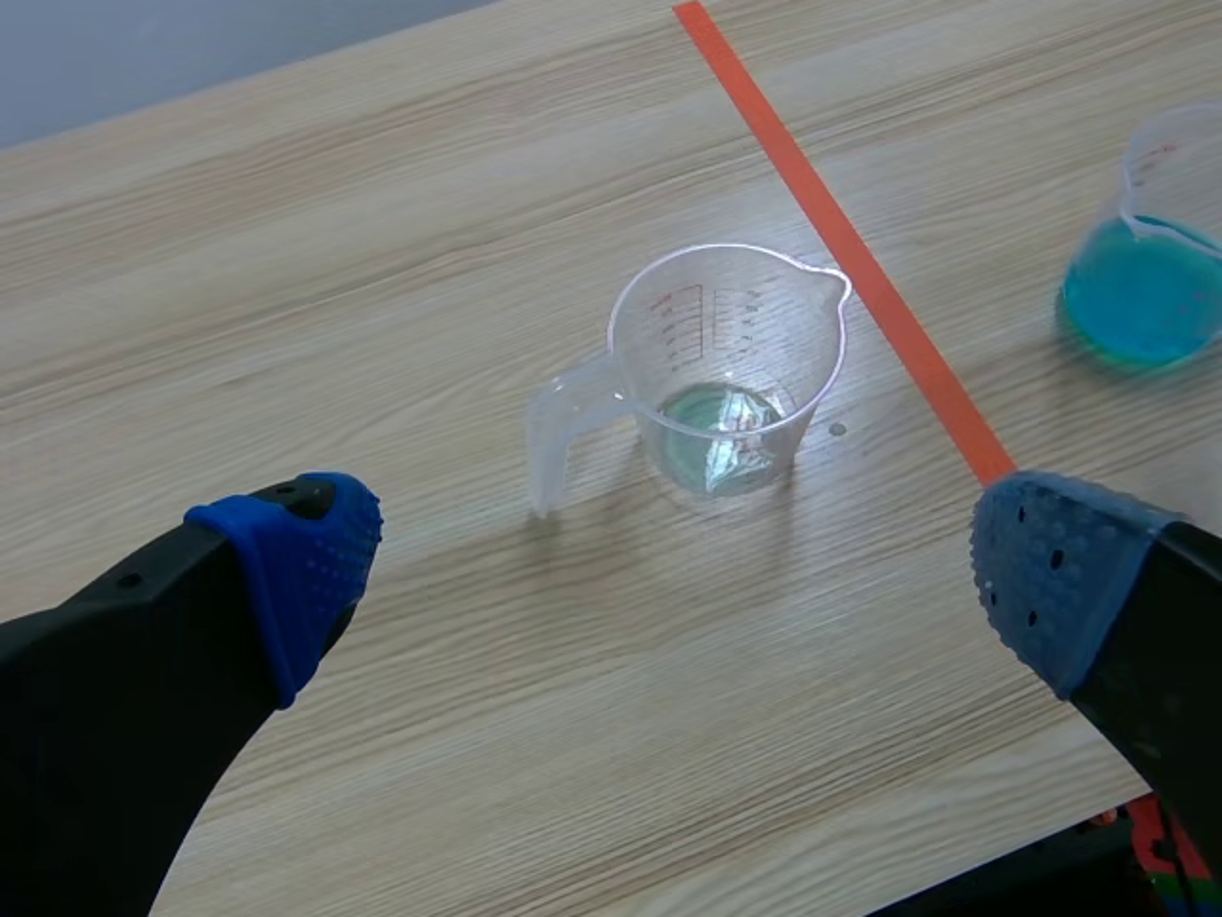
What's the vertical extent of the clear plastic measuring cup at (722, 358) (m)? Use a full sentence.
As it sits, the clear plastic measuring cup at (722, 358) is 0.085 metres tall.
